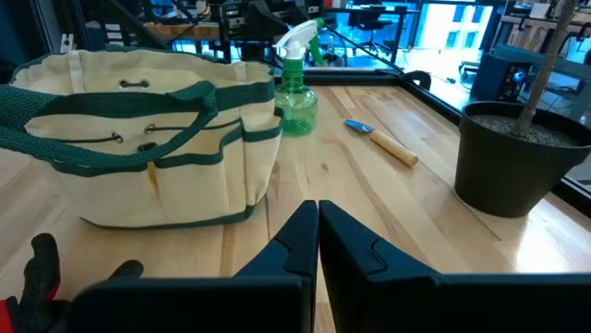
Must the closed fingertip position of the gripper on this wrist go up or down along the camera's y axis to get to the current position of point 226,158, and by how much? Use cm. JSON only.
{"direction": "up", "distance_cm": 2.4}

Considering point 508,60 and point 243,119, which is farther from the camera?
point 508,60

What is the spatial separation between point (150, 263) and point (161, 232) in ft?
0.123

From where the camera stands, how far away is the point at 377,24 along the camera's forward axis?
4462mm

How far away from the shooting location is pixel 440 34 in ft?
14.446

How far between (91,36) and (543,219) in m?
0.839

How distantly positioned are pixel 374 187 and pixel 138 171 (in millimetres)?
260

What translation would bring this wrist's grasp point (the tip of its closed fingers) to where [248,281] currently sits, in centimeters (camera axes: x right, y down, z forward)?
(-1.6, -0.5, -7.3)

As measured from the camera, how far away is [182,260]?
10.35 inches

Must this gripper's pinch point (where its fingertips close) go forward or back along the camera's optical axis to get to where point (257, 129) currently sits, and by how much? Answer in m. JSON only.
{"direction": "forward", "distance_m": 0.151}

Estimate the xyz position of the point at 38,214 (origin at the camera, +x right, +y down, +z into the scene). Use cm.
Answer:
(-26.1, 5.0, 30.5)

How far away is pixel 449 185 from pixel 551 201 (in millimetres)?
117

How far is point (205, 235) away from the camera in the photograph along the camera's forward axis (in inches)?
11.43

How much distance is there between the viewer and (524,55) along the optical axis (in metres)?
2.931

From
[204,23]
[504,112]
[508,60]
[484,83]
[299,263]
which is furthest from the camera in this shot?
[484,83]

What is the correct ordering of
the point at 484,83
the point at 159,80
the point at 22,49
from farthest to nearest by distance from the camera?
the point at 484,83 > the point at 22,49 > the point at 159,80

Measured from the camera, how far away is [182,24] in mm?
1568

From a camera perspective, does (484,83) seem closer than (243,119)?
No

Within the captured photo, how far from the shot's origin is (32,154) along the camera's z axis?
191 mm

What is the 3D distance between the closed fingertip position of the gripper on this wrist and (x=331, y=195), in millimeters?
247

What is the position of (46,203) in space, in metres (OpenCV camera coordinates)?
(-0.266, 0.041, 0.321)

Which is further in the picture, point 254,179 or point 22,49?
point 22,49

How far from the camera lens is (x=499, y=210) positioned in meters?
0.326

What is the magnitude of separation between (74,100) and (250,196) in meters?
0.159

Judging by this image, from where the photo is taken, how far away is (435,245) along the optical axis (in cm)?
29.0

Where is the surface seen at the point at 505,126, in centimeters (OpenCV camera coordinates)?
(24.3, -4.4, 34.2)

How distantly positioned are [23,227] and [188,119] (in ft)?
0.713
